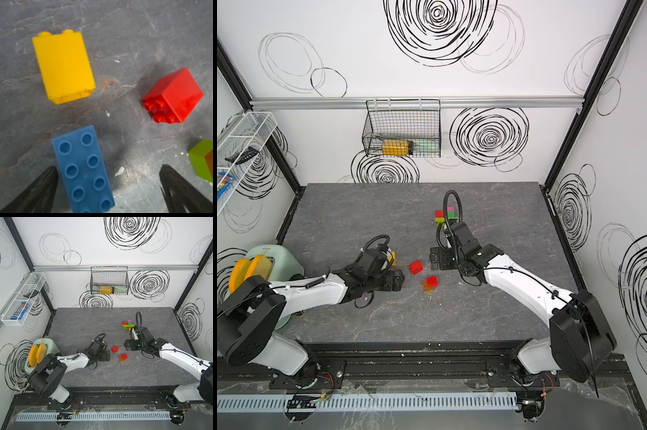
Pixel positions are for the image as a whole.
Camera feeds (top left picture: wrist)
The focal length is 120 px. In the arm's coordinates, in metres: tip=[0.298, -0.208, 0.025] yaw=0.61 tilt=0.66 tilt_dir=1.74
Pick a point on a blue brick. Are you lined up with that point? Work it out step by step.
Blue brick: at (84, 169)
Where the gripper would land if it went straight down: (108, 174)
Error right in the picture ≈ -0.020 m
Error up in the picture ≈ 0.009 m
Picture right, in the arm's axes = (cos(yaw), sin(yaw)) = (cos(0.61), sin(0.61)) = (0.820, 0.573)
Picture up, in the arm's axes = (-sin(yaw), cos(yaw)) = (-0.573, 0.820)
Move = error right · picture right + error up · picture up = -0.020 · (0.820, 0.573) + 0.009 · (-0.573, 0.820) = (-0.022, -0.004) m
Goal = tip + move = (0.298, -0.208) + (-0.022, -0.004) = (0.276, -0.212) m
Distance to move = √((-0.022)² + (-0.004)²) = 0.022 m
Lined up (within 0.02 m)? 0.022 ≥ 0.02, so no
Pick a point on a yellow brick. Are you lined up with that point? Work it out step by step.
Yellow brick: at (64, 66)
Where the gripper would land if it went straight down: (108, 174)
Error right in the picture ≈ -0.036 m
Error up in the picture ≈ 0.075 m
Picture right, in the arm's axes = (cos(yaw), sin(yaw)) = (cos(0.61), sin(0.61)) = (0.820, 0.573)
Picture up, in the arm's axes = (-sin(yaw), cos(yaw)) = (-0.573, 0.820)
Move = error right · picture right + error up · picture up = -0.036 · (0.820, 0.573) + 0.075 · (-0.573, 0.820) = (-0.072, 0.041) m
Goal = tip + move = (0.298, -0.208) + (-0.072, 0.041) = (0.226, -0.167) m
Distance to move = √((-0.072)² + 0.041²) = 0.083 m
Lined up (within 0.02 m)? 0.083 ≥ 0.02, so no
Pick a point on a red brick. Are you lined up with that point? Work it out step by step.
Red brick: at (174, 95)
Where the gripper would land if it went straight down: (108, 174)
Error right in the picture ≈ 0.056 m
Error up in the picture ≈ 0.061 m
Picture right, in the arm's axes = (cos(yaw), sin(yaw)) = (cos(0.61), sin(0.61)) = (0.820, 0.573)
Picture up, in the arm's axes = (-sin(yaw), cos(yaw)) = (-0.573, 0.820)
Move = error right · picture right + error up · picture up = 0.056 · (0.820, 0.573) + 0.061 · (-0.573, 0.820) = (0.011, 0.082) m
Goal = tip + move = (0.298, -0.208) + (0.011, 0.082) = (0.309, -0.126) m
Distance to move = √(0.011² + 0.082²) = 0.083 m
Lined up (within 0.02 m)? 0.083 ≥ 0.02, so no
